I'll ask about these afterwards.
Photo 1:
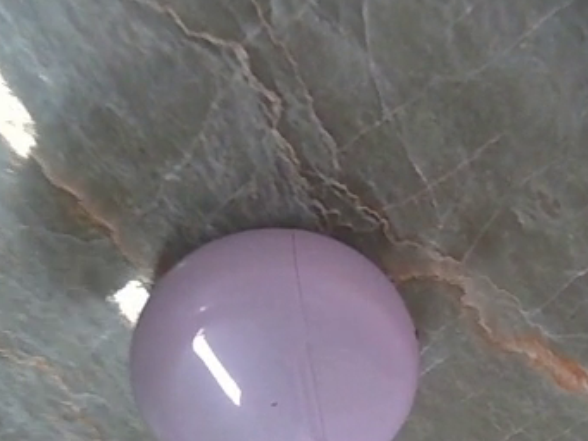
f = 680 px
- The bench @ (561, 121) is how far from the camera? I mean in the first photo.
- ~0.113 m
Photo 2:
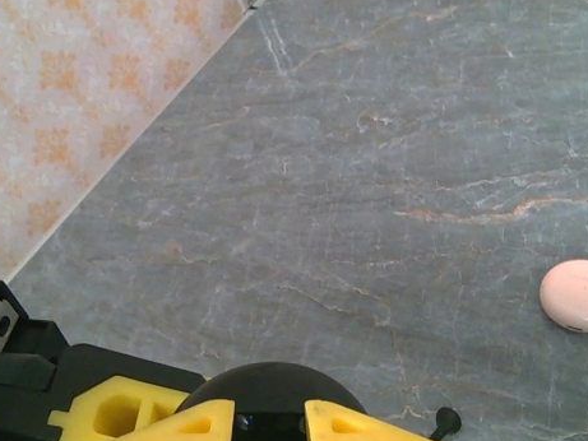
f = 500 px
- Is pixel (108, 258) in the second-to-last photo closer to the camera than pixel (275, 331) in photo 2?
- Yes
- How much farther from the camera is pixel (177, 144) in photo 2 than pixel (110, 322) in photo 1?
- 0.472 m
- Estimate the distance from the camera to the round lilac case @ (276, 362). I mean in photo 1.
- ~0.104 m
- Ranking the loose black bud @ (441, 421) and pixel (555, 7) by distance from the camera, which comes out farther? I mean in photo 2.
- Pixel (555, 7)
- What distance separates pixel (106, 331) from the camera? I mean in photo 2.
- ~0.458 m
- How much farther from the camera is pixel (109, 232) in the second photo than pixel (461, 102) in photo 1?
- 0.430 m
